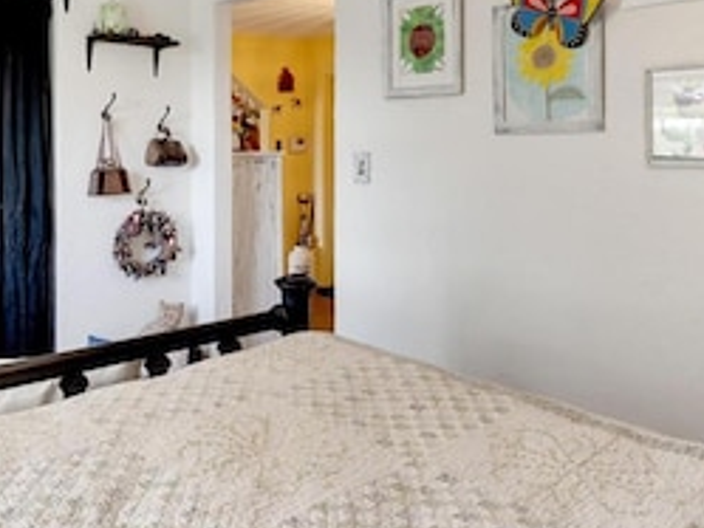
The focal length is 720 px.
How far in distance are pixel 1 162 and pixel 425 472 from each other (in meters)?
2.40

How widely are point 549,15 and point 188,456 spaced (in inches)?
72.9

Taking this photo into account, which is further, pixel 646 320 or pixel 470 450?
pixel 646 320

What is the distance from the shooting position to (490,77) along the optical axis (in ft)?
8.68

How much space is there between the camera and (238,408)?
157 cm

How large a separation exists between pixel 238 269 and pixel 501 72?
265 cm

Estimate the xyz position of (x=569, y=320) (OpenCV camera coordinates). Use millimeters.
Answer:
(682, 160, 2594)

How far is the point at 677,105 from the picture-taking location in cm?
229

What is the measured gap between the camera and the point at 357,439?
1.48m

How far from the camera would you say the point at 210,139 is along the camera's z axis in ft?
11.9

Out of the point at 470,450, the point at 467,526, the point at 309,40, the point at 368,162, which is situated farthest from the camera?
the point at 309,40

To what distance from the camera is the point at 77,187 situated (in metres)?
3.23

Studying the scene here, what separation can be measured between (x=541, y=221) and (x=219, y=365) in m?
1.31

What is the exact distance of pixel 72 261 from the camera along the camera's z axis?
3.24 metres

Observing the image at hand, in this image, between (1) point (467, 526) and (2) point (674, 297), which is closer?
(1) point (467, 526)

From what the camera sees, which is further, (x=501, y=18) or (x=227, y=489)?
(x=501, y=18)

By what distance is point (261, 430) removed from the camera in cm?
148

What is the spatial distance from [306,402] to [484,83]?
1.51m

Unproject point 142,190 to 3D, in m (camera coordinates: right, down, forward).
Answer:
(-1.06, -0.37, 3.50)

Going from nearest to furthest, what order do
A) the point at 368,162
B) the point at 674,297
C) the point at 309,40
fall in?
the point at 674,297, the point at 368,162, the point at 309,40

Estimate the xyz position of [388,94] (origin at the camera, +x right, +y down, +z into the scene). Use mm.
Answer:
(129, -696, 2921)

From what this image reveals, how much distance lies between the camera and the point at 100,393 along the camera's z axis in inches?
62.8

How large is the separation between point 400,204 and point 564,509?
1822mm
